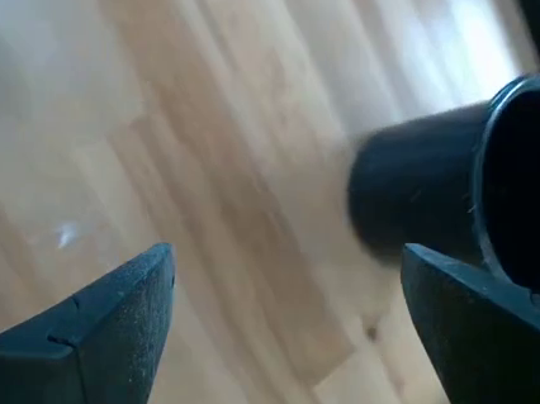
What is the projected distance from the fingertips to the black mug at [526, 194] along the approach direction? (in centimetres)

11.1

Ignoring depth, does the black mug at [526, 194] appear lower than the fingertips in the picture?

Nope.

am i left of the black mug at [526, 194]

Yep.

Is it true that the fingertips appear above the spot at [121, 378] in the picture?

Yep.

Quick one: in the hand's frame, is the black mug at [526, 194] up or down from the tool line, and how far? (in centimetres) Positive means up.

-2.4

